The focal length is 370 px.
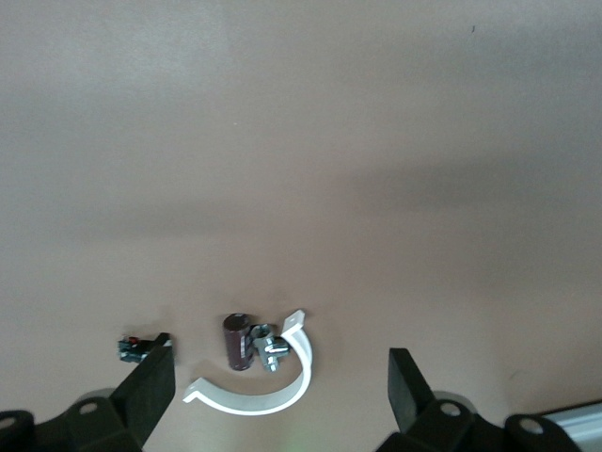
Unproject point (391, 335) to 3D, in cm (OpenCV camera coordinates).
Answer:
(10.0, 12.0, 41.5)

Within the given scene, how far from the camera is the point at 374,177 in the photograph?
0.334 m

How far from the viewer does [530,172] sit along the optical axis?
1.065 feet

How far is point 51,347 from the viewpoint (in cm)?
45.4

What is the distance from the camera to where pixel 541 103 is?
29.8 centimetres

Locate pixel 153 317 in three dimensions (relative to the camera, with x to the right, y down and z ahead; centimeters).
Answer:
(-17.5, 10.2, 42.3)

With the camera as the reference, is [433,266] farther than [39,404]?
No

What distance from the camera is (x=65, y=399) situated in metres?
0.497

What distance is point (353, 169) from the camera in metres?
0.332

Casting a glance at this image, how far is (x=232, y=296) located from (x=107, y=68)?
0.811ft

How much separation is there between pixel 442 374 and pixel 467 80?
0.331 metres

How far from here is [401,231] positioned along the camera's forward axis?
35.6 cm

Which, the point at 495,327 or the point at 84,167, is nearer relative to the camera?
the point at 84,167

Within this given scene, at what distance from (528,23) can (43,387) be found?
674mm

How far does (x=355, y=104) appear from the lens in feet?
1.007

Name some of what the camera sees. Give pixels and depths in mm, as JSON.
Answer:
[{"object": "metal fitting", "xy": [271, 346], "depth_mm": 411}, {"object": "clamp", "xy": [260, 399], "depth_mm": 467}, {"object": "dark maroon cylinder", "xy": [237, 342], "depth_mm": 398}]

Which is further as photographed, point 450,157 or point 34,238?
point 34,238

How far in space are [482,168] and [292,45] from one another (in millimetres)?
196
